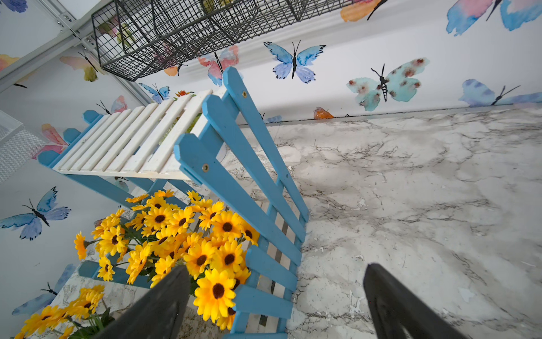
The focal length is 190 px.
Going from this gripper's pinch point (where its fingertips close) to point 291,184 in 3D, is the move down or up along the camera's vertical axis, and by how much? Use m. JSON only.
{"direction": "up", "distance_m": 0.027}

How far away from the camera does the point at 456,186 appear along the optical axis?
31.2cm

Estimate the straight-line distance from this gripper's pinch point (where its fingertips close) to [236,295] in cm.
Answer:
10.6

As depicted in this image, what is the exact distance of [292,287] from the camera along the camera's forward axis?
303 mm

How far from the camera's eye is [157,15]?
451 mm

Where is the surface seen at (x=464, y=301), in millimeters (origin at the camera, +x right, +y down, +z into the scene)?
(242, 157, 238)

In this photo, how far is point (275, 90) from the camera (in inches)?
20.97

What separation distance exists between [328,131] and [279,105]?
0.556ft

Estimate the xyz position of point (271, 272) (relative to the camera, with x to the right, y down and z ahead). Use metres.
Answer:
(-0.001, 0.124, 0.242)

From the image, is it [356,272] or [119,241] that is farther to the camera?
[356,272]

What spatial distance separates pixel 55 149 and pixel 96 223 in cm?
25.2

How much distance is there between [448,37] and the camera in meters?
0.329

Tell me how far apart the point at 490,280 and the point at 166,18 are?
0.742 m

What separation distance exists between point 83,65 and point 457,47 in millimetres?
983

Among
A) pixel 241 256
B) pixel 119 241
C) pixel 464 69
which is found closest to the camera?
pixel 241 256

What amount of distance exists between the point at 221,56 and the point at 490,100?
23.86 inches

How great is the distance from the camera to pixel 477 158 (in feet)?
1.059

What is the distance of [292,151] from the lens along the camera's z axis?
1.631 ft

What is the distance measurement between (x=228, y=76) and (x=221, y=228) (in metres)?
0.156

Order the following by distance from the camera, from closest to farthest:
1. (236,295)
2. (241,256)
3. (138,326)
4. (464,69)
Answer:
(138,326), (236,295), (241,256), (464,69)

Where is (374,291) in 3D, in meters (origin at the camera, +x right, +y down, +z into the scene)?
(0.049, 0.055, 0.091)

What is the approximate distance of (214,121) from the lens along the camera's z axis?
15.0cm

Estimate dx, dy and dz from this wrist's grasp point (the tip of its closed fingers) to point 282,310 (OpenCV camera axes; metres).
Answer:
(0.014, 0.138, 0.175)

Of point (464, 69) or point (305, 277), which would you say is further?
point (464, 69)

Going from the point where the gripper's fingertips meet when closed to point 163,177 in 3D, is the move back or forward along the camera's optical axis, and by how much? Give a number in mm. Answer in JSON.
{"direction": "forward", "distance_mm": 65}

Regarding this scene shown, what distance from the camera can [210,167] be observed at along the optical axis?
14.6 centimetres

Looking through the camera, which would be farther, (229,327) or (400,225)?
(400,225)
